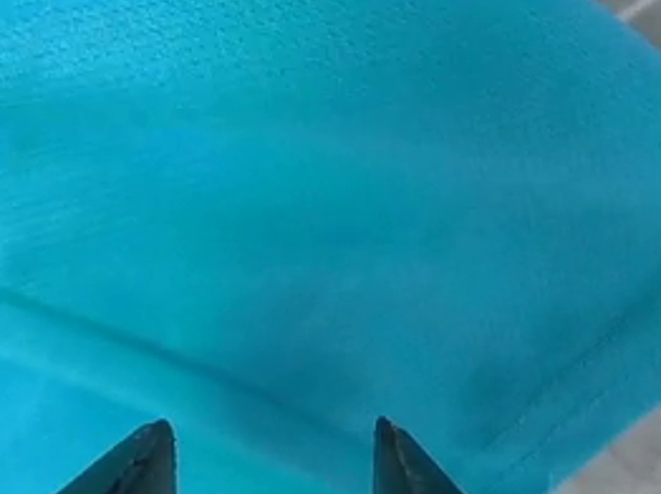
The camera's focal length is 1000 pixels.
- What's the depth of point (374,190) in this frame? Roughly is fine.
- Seen from the camera, point (374,190) lies at a depth of 7 in.
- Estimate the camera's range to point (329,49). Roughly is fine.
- Point (329,49) sits 6 in from the camera.
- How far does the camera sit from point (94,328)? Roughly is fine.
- Along the camera's viewing axis, point (94,328) is 7 in out.
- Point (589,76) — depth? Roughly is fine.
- Relative to the camera, point (589,76) sits at a depth of 6 in.
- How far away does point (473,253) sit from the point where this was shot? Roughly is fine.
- From the viewpoint of this photo, point (473,253) is 7 in away.
